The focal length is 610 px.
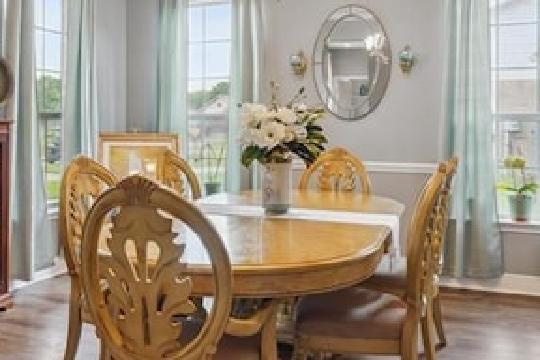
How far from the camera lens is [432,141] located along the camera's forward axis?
15.4ft

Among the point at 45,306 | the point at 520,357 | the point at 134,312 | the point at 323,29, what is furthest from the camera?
the point at 323,29

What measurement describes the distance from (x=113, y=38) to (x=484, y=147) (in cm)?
324

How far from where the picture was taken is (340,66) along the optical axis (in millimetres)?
4877

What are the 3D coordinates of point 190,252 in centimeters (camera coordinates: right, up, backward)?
(-27, -23, -205)

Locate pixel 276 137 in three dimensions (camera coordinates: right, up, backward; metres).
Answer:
(0.02, 0.19, -2.71)

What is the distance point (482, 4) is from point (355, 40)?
0.96 metres

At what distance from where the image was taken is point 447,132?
14.8ft

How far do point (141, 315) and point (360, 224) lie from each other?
1191mm

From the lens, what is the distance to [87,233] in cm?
173

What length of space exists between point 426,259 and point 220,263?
109cm

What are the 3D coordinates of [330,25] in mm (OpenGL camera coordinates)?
(485, 1251, -4863)

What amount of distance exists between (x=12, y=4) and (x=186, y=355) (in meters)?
3.23

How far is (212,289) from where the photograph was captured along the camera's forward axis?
1.80 m

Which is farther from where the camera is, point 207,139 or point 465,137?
point 207,139

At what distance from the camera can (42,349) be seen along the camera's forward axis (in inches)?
129

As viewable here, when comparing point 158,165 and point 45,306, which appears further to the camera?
point 158,165

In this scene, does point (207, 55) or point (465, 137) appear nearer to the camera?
point (465, 137)

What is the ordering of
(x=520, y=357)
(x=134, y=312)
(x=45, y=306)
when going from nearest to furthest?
(x=134, y=312) → (x=520, y=357) → (x=45, y=306)

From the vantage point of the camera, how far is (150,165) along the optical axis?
502 centimetres

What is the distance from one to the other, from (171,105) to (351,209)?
8.84 feet

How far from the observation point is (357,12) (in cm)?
478

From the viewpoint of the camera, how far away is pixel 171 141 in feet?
16.6
